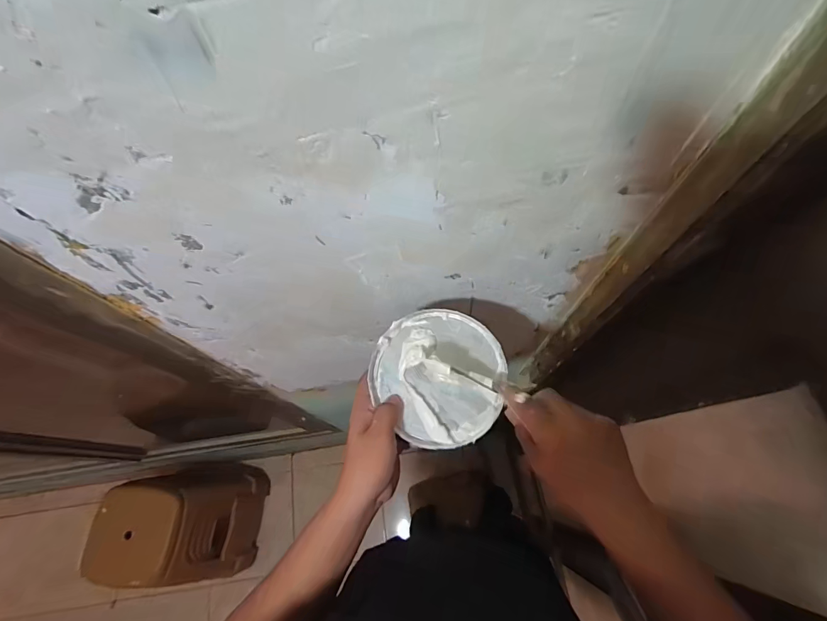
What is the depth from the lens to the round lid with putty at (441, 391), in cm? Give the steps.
Edges: (437, 308), (437, 450)
Physical span across the view ≈ 16.1 cm
Span in the image = 450 - 308 = 142 px
Focal length ≈ 390 px
Depth = focal length · physical span / span in the image = 390 · 16.1 / 142 = 44.2 cm
